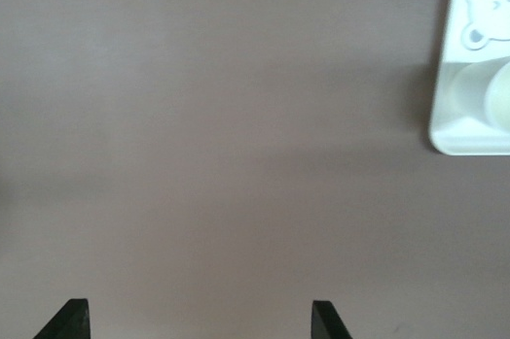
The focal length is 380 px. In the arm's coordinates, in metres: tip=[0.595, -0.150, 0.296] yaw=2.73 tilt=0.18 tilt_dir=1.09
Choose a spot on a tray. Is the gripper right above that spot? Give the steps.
Tray: at (455, 58)
Going straight down, the gripper lands at: (218, 162)
Offset right in the image ≈ 0.266 m
Offset up in the image ≈ 0.116 m
Image right, in the arm's axes = (cos(yaw), sin(yaw)) = (cos(2.73), sin(2.73)) = (-0.916, 0.400)
Image up, in the arm's axes = (-sin(yaw), cos(yaw)) = (-0.400, -0.916)
Move = offset right × image right + offset up × image up = 0.266 × (-0.916, 0.400) + 0.116 × (-0.400, -0.916) = (-0.290, 0.000) m
Target = tip + move = (0.595, -0.150) + (-0.290, 0.000) = (0.305, -0.150) m
Distance to move = √((-0.290)² + 0.000²) = 0.290 m
Lined up (within 0.02 m)? 0.290 ≥ 0.02, so no
